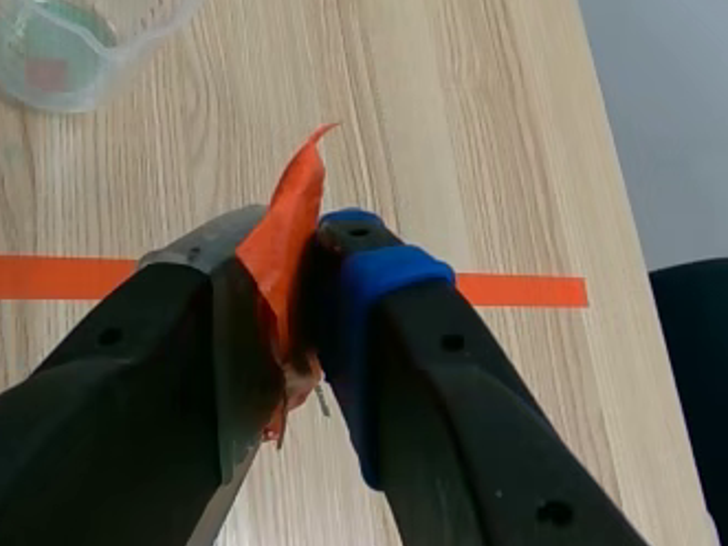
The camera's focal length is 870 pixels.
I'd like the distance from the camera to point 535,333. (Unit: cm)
52.8 cm.

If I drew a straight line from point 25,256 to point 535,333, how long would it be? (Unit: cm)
29.5 cm.

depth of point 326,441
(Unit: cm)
43.6 cm.

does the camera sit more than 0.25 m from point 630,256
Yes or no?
Yes.

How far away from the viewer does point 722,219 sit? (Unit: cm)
121.2 cm.

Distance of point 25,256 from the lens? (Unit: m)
0.388 m.

